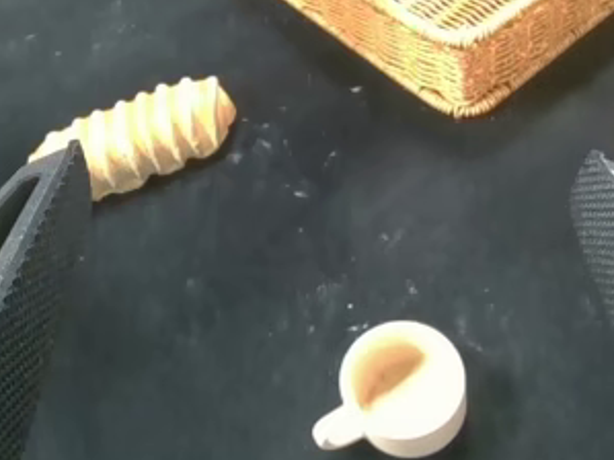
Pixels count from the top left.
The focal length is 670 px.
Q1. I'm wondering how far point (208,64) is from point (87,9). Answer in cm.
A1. Just about 16.4 cm.

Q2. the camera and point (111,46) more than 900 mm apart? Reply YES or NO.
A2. NO

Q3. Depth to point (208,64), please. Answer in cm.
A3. Approximately 51.3 cm.

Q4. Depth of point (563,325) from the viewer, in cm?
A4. Its depth is about 34.0 cm.

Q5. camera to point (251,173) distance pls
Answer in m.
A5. It's about 0.443 m away.

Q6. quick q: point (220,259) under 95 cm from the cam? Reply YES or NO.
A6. YES

